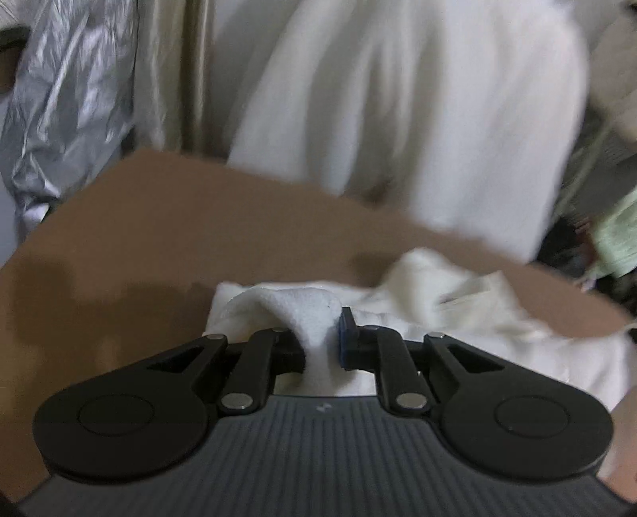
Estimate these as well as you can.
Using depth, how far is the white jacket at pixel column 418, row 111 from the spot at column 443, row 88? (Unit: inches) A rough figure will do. 3 inches.
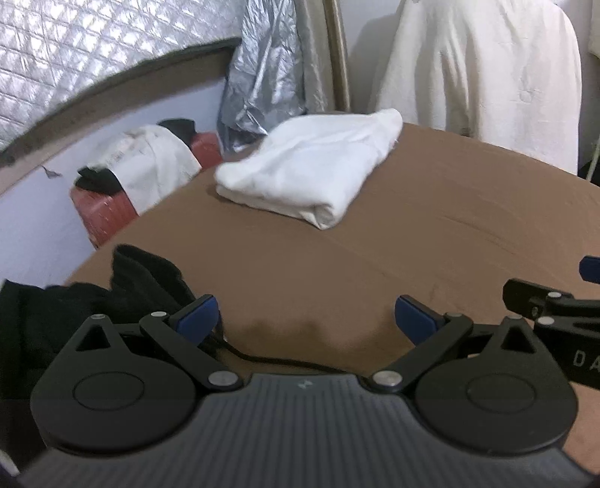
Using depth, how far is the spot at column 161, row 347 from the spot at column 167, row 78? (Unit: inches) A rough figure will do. 40 inches.
